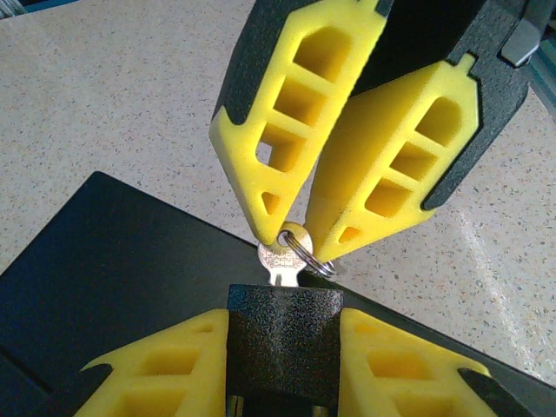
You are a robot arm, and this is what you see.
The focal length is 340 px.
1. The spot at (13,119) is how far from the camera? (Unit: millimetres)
443mm
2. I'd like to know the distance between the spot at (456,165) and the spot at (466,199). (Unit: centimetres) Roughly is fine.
24cm
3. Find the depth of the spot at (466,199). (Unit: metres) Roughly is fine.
0.30m
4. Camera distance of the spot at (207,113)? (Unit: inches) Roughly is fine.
15in
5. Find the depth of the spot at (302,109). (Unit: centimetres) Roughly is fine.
9cm
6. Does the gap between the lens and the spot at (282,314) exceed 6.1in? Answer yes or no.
no
